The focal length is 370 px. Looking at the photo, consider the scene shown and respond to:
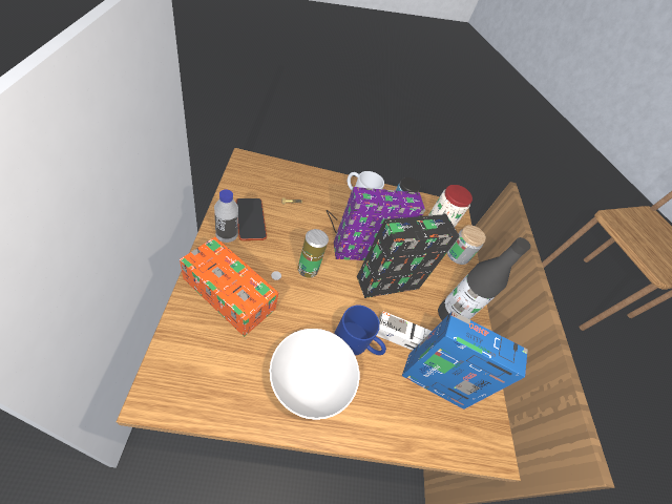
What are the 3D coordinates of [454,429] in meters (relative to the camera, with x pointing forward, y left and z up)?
(0.772, -0.248, -0.374)

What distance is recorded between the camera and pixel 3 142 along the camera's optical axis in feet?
1.552

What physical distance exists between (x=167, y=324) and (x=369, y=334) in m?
0.437

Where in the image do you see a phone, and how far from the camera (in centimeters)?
(251,219), 97.7 centimeters

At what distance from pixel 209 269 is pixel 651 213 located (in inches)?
85.24

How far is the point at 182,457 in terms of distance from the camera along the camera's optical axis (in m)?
1.194

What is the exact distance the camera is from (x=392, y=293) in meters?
0.944

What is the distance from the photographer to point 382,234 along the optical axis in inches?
31.19

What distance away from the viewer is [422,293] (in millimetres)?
968

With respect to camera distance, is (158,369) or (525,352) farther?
(158,369)

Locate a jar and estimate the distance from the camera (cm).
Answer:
(453,203), 100.5 cm

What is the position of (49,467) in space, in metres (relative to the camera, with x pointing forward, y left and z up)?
(1.105, 0.861, -0.650)

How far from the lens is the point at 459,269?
1.049 meters

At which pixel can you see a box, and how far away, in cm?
(370, 218), 85.3 cm

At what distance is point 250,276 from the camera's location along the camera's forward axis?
0.792 metres

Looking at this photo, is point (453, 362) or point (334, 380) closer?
point (453, 362)

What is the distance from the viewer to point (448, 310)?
897 millimetres

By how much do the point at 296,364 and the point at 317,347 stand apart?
0.058m

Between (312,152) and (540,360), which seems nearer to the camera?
(540,360)

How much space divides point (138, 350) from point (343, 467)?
0.793 m
